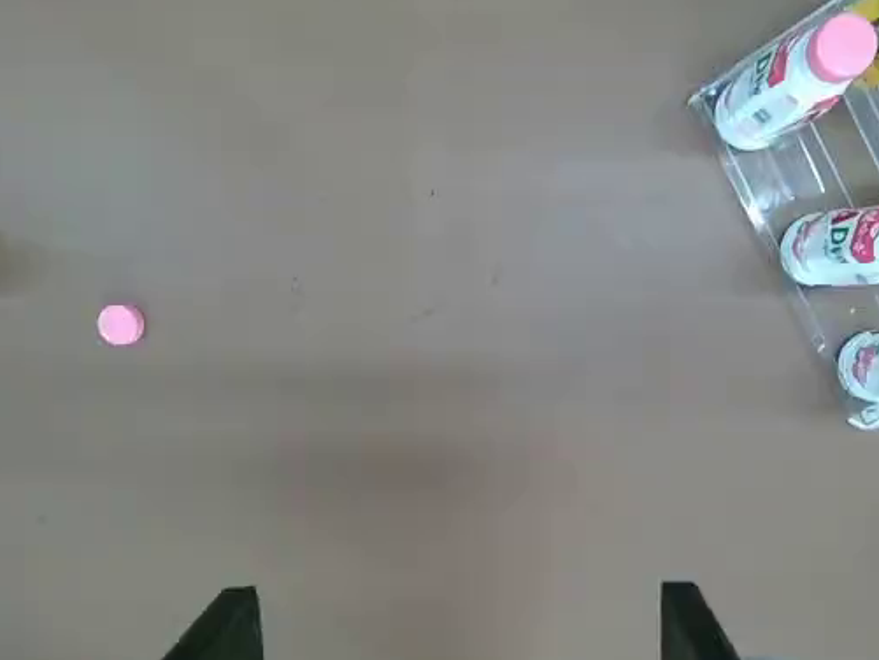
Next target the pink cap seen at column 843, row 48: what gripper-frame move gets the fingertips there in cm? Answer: 22.4 cm to the right / 21.4 cm up / 30.2 cm forward
